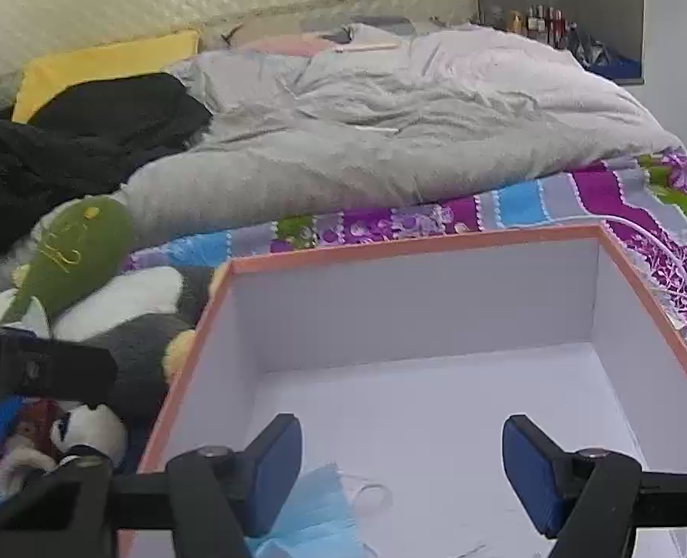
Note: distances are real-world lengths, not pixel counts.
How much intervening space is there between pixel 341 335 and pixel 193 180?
12.96 inches

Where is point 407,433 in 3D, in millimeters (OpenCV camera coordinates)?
(48, 119, 429)

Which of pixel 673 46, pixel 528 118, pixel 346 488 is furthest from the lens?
pixel 673 46

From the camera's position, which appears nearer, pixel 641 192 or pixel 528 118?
pixel 641 192

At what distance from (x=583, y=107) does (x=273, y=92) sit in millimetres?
596

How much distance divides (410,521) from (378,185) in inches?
17.36

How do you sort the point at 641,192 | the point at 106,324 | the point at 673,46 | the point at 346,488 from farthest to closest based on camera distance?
the point at 673,46 > the point at 641,192 > the point at 106,324 > the point at 346,488

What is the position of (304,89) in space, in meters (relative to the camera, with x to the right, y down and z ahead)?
(-0.080, -0.371, 1.085)

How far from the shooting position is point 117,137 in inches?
36.27

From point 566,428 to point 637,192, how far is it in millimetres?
445

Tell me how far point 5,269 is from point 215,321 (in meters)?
0.45

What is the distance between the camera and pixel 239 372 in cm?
45.4

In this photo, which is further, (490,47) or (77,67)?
(77,67)

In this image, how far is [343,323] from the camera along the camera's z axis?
1.587 ft

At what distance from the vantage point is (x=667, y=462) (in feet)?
1.02

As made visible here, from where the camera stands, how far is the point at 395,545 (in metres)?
0.34

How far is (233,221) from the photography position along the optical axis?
696 millimetres

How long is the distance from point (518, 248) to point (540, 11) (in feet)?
5.87

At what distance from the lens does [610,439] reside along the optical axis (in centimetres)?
38.0

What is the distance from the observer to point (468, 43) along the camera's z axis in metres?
1.21

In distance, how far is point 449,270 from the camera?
0.45 metres

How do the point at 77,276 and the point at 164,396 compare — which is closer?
the point at 164,396

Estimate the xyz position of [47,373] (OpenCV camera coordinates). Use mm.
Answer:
(-88, 27, 153)
